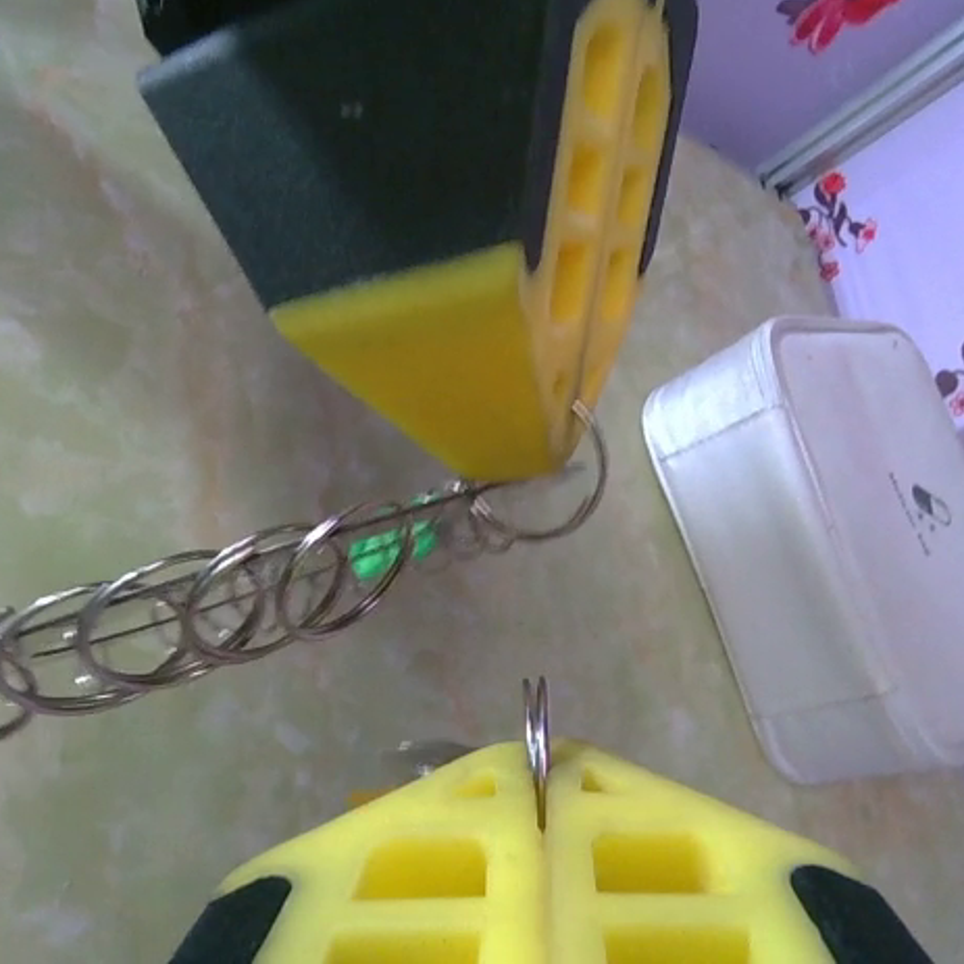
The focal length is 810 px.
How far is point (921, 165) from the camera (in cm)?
74.2
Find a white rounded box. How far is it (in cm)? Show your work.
Location: (858, 569)
Edges: (765, 325), (934, 767)
Size in the image = sqrt((934 - 765)^2 + (767 - 325)^2) = 473 px
Actual size: about 24.1 cm
Distance from the camera = focal length * actual size / size in the image = 810 * 24.1 / 473 = 41.3 cm
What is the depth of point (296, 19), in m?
0.090
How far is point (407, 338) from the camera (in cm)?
9.6
